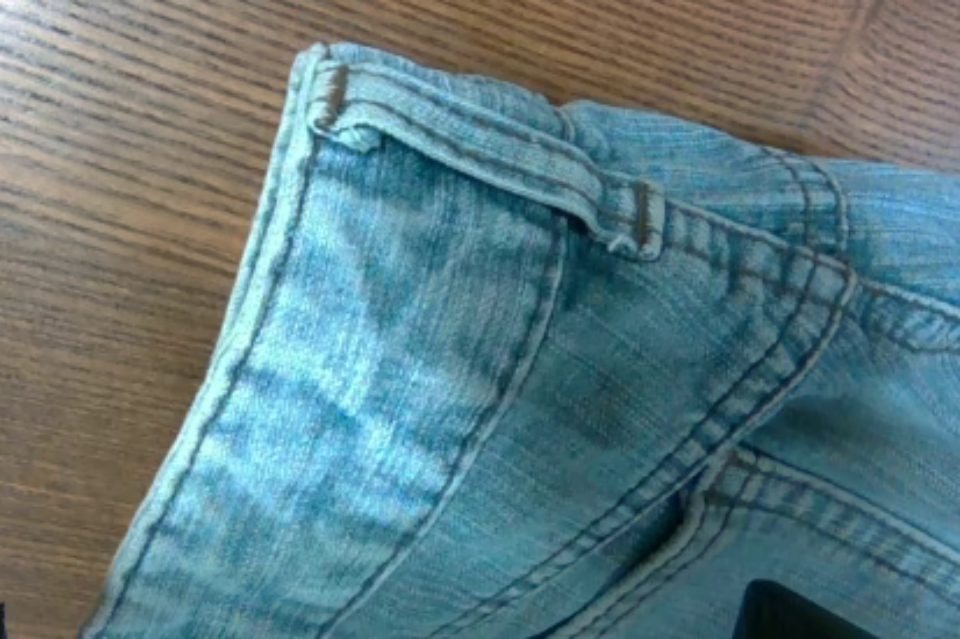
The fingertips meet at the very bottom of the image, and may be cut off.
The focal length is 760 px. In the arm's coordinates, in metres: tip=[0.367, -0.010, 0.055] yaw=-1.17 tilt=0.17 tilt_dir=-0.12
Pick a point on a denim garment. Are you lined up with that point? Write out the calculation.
Denim garment: at (645, 361)
Where the gripper would land: (353, 473)
Error right in the picture ≈ 0.054 m
Error up in the picture ≈ 0.018 m
Picture right, in the arm's axes = (cos(yaw), sin(yaw)) = (cos(-1.17), sin(-1.17)) = (0.390, -0.921)
Picture up, in the arm's axes = (-sin(yaw), cos(yaw)) = (0.921, 0.390)
Move = error right × picture right + error up × picture up = 0.054 × (0.390, -0.921) + 0.018 × (0.921, 0.390) = (0.038, -0.043) m
New position = tip + move = (0.367, -0.010) + (0.038, -0.043) = (0.405, -0.053) m
Distance to move = √(0.038² + (-0.043)²) = 0.057 m
Lined up (within 0.02 m)? 0.057 ≥ 0.02, so no
